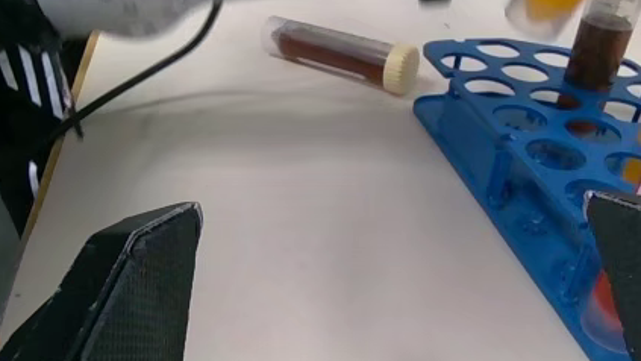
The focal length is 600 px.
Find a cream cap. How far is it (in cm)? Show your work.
Pixel: (400, 70)
Edge pixels: (401, 44), (401, 94)
Size in the image = 94 - 44 = 50 px
Real size: about 3.2 cm
Depth = focal length * real size / size in the image = 600 * 3.2 / 50 = 38.4 cm
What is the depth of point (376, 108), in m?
0.39
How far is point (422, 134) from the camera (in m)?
0.37
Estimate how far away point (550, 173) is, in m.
0.25
